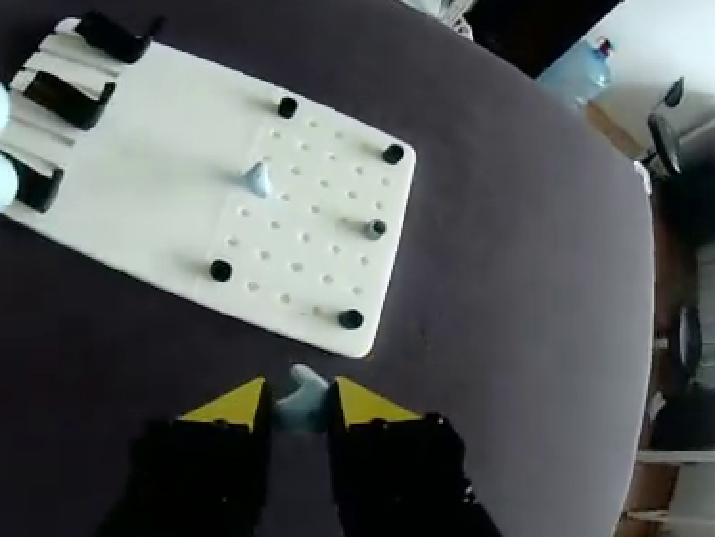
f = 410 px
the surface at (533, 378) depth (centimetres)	30.3
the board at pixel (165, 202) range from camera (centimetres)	21.6
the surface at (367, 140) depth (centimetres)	27.8
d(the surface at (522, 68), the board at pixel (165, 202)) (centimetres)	169.1
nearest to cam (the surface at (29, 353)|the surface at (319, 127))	surface at (29, 353)
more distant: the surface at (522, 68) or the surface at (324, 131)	surface at (522, 68)
